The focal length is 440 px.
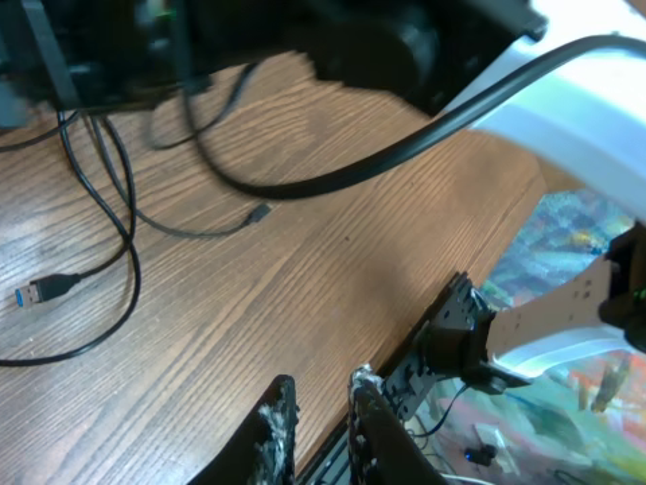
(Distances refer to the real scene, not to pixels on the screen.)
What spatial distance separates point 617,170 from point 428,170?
49.9cm

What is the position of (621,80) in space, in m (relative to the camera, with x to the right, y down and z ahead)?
(0.115, -0.063, 0.166)

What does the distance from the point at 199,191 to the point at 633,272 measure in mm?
372

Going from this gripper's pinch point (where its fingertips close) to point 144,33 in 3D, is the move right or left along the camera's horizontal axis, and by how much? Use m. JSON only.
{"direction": "left", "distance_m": 0.080}

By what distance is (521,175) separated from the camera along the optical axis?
0.883 meters

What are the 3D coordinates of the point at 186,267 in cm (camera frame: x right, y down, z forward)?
(-13.3, 2.4, 42.7)

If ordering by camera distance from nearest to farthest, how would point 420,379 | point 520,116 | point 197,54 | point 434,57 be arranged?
point 434,57 < point 520,116 < point 197,54 < point 420,379

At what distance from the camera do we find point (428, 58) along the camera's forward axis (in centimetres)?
15.8

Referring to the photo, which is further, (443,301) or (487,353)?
(443,301)

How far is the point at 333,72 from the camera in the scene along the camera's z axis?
0.175 metres

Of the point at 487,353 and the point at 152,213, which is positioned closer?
the point at 152,213

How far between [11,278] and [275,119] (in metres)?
0.305

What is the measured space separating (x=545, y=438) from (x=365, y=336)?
1248 mm

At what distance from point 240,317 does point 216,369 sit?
0.057 metres

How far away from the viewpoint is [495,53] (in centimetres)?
15.6

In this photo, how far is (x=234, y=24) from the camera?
19.3 centimetres

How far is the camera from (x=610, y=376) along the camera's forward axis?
114.6cm

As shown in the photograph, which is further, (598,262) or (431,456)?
(431,456)

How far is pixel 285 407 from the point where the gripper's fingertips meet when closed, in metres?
0.020

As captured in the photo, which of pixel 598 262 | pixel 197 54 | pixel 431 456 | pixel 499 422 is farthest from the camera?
pixel 431 456

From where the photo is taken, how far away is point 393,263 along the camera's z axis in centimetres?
61.4

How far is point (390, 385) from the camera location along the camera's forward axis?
1.803 ft

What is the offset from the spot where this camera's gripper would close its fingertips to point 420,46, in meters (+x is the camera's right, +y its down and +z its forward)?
(0.034, -0.102, 0.057)

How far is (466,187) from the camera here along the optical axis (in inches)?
29.48

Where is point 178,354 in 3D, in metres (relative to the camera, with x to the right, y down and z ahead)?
(-0.136, 0.106, 0.413)

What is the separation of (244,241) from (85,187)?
15.9 cm

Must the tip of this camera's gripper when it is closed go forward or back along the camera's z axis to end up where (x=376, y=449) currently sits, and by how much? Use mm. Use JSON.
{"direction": "back", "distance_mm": 33}
